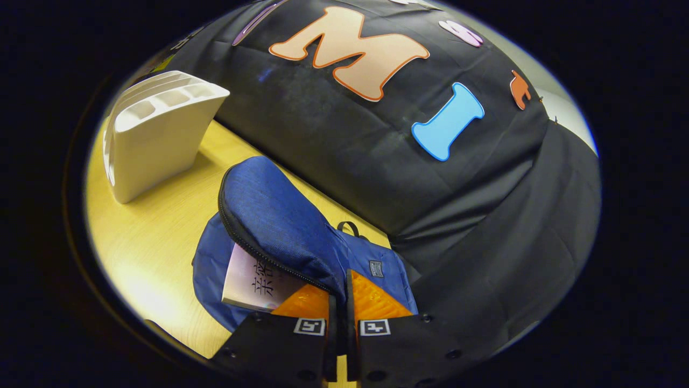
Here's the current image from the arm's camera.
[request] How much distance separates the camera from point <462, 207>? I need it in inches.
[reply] roughly 21.5 inches
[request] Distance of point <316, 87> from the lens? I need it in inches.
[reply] roughly 14.3 inches
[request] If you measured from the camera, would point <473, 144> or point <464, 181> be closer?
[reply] point <473, 144>
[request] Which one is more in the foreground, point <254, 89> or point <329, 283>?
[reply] point <329, 283>
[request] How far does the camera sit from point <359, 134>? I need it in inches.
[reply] roughly 17.2 inches
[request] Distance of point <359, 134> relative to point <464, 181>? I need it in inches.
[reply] roughly 15.8 inches
